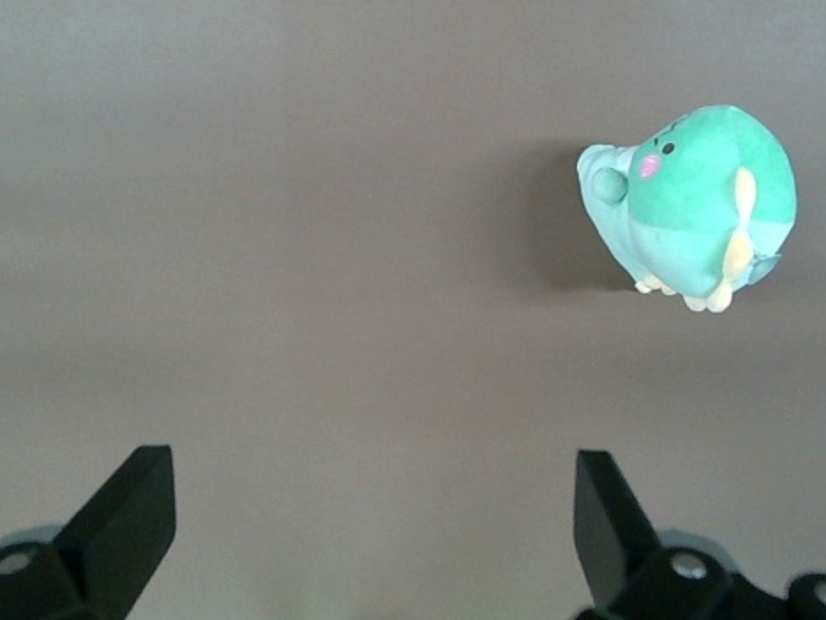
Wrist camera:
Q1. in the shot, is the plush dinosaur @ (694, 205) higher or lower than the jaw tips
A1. In the shot, the plush dinosaur @ (694, 205) appears higher than the jaw tips.

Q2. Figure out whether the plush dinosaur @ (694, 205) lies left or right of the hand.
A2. That's right.

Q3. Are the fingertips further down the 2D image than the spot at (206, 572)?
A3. No.

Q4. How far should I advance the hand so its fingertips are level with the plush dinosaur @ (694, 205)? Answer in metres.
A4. I'd say 0.261 metres.

